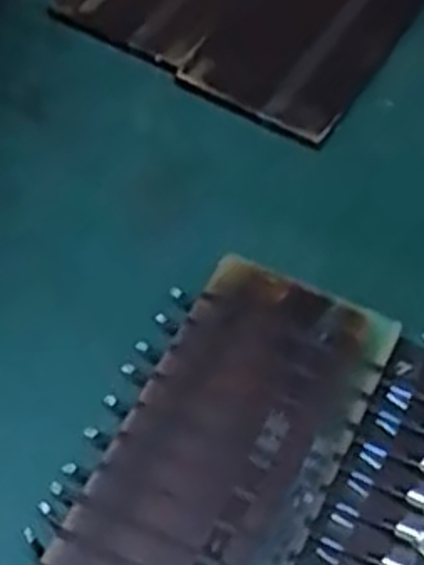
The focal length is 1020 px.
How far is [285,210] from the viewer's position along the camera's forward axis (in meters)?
0.373

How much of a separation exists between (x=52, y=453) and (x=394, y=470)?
0.105 metres

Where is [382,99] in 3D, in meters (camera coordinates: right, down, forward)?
(0.067, -0.072, 0.414)

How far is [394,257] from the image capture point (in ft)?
1.190

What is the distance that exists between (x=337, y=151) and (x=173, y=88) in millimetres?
70

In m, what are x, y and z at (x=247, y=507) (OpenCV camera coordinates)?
(0.010, 0.066, 0.295)

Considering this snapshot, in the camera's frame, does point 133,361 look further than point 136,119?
No

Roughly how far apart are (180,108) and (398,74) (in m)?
0.091

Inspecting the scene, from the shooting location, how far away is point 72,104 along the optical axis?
40.3 centimetres

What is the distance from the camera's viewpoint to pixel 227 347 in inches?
12.90

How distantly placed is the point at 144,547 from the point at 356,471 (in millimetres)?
69

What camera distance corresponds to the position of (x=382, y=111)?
410mm

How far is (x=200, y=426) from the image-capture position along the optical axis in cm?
30.9

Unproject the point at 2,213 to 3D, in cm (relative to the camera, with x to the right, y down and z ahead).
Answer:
(-7.6, -2.5, 36.6)

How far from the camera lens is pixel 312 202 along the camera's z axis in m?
0.377

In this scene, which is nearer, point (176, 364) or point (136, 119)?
point (176, 364)

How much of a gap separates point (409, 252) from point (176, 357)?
0.097 meters

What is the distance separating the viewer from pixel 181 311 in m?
0.343

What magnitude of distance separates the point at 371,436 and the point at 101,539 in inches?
3.55

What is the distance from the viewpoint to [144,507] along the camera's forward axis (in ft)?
0.958
